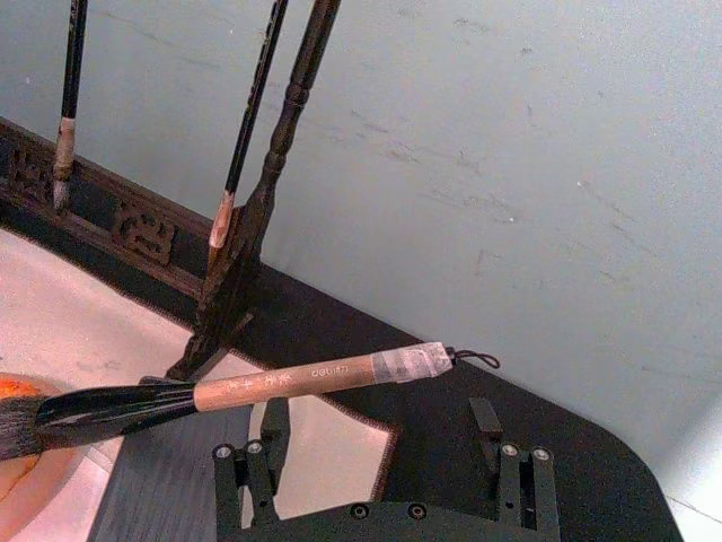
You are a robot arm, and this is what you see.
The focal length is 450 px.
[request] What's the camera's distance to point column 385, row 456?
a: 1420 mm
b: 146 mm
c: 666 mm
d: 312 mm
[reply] d
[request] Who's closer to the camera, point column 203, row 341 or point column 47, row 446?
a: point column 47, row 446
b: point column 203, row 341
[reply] a
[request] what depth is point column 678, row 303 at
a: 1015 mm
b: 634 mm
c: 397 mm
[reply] c
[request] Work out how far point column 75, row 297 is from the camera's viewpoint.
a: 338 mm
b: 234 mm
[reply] a
